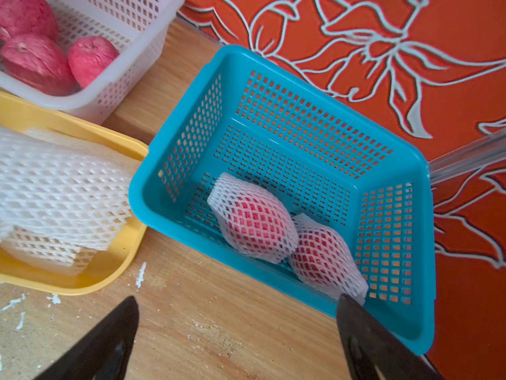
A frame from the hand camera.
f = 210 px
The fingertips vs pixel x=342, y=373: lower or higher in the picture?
higher

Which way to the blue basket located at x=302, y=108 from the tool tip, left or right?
right

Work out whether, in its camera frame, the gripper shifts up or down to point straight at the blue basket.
up

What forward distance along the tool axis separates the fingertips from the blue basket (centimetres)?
28.2

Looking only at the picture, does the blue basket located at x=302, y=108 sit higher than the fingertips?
yes

